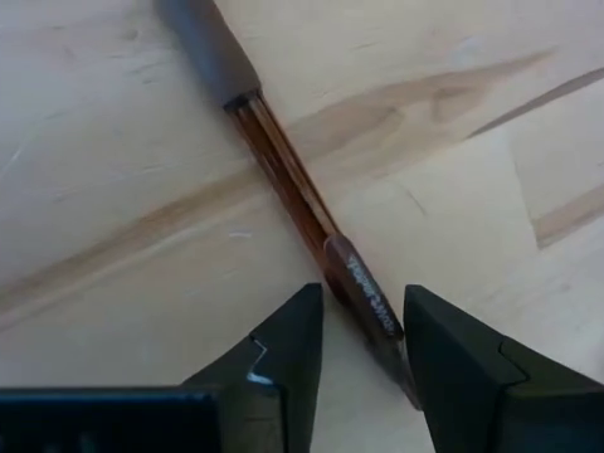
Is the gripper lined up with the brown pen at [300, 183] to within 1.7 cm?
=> no
